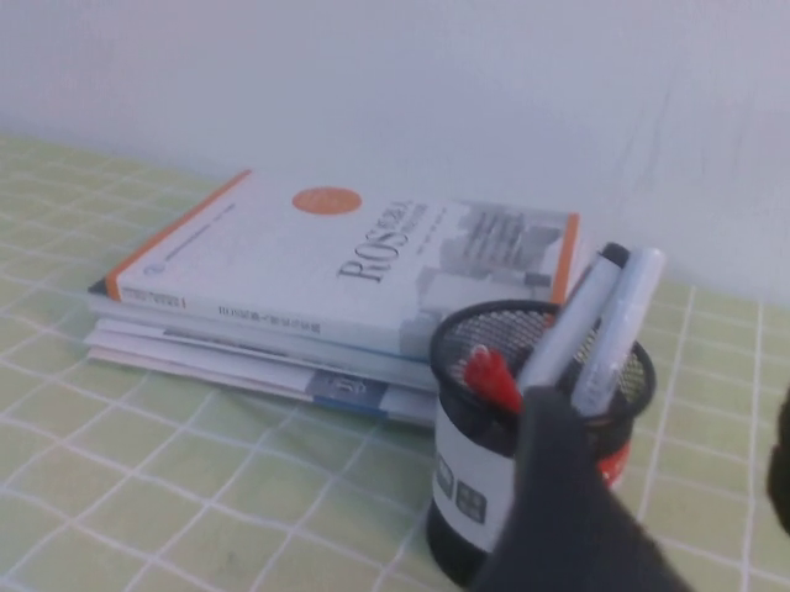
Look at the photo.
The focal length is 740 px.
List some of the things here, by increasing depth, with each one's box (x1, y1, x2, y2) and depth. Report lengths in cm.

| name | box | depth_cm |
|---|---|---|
| red pen | [464, 347, 522, 413] | 25.8 |
| black mesh pen holder | [427, 301, 655, 586] | 28.6 |
| white marker pen | [572, 248, 667, 417] | 30.1 |
| white marker pen | [517, 243, 630, 395] | 31.7 |
| white book | [86, 329, 437, 427] | 41.5 |
| white book | [88, 295, 437, 391] | 44.8 |
| white book | [100, 171, 589, 363] | 45.4 |

